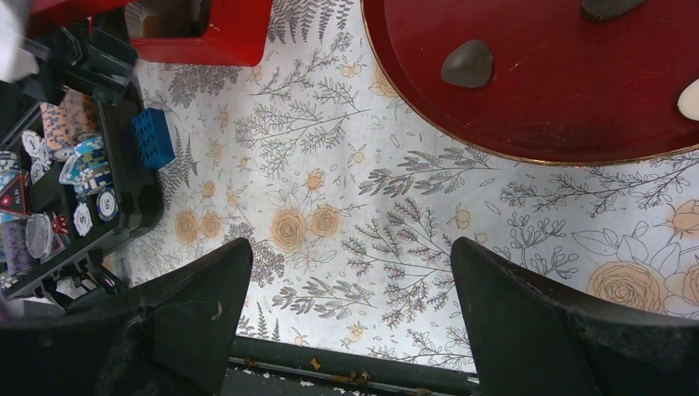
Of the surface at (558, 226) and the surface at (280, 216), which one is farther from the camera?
the surface at (280, 216)
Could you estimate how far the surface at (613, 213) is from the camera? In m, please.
0.220 m
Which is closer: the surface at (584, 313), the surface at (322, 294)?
the surface at (584, 313)
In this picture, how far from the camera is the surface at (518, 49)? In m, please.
0.243 m
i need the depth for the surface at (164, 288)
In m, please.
0.091 m
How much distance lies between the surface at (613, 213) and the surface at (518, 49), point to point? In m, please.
0.125 m
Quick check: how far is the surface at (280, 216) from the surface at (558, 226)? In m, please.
0.232 m
